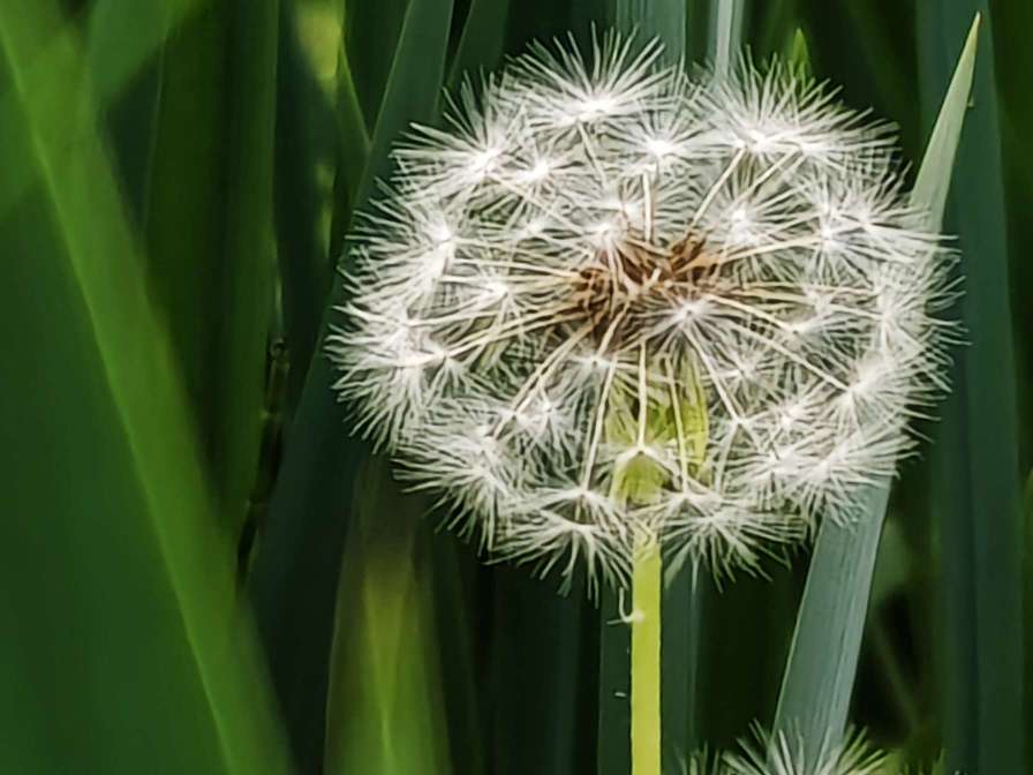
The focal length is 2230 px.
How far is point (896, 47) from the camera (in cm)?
22.3
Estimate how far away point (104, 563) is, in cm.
11.6
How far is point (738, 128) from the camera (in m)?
0.176
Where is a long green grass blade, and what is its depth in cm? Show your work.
Pixel: (856, 544)
Opposite edges: (809, 758), (971, 37)
Size in the image = √((971 − 809)² + (758 − 37)²) = 739 px
Real size ≈ 5.5 cm
Depth = focal length × real size / size in the image = 2230 × 5.5 / 739 = 16.6 cm
